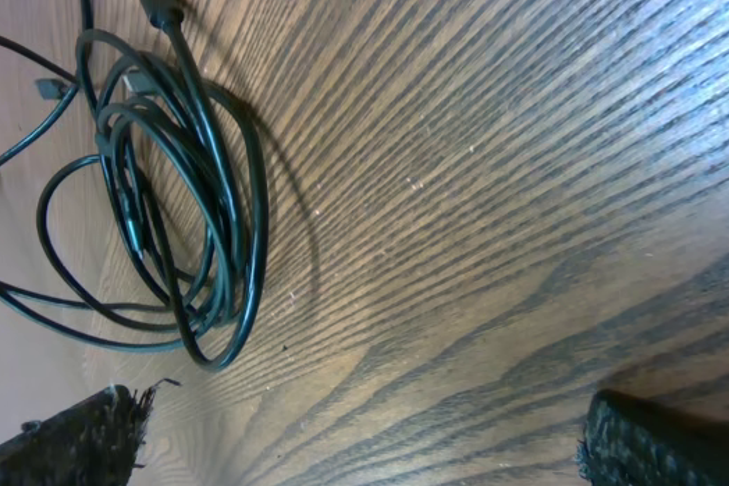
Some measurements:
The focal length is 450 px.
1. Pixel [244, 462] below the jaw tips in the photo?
yes
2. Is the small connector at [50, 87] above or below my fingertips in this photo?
above
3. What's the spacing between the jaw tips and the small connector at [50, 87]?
37.2 cm
